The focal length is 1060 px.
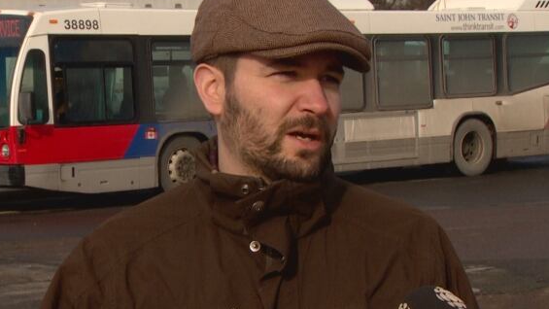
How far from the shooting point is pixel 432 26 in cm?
1889

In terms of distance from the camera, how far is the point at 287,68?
2.14m

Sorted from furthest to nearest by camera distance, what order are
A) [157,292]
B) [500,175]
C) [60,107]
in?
[500,175]
[60,107]
[157,292]

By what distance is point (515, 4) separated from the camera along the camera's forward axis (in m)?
20.1

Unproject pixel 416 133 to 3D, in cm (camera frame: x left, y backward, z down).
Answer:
(-247, -1850, -36)

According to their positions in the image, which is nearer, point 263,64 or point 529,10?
point 263,64

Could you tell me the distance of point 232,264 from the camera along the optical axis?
81.6 inches

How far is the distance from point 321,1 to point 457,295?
65 cm

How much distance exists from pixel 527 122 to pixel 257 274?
1834cm

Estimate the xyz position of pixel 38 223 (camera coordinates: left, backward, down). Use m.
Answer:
(3.00, -13.49, 0.88)

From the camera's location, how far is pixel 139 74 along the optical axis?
52.8 ft

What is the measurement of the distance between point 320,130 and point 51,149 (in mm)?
13349

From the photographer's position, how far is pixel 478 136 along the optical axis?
1912cm

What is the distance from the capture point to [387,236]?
216 cm

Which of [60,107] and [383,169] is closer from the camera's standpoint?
[60,107]

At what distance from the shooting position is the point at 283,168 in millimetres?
2117

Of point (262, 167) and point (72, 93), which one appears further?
point (72, 93)

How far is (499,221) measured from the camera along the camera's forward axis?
12589 mm

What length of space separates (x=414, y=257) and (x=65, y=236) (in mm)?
10374

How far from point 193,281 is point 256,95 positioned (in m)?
0.40

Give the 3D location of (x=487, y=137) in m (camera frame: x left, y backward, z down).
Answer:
(-3.84, -19.12, -0.31)

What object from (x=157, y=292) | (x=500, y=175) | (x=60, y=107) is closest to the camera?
(x=157, y=292)

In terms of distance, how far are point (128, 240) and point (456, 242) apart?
30.2 ft
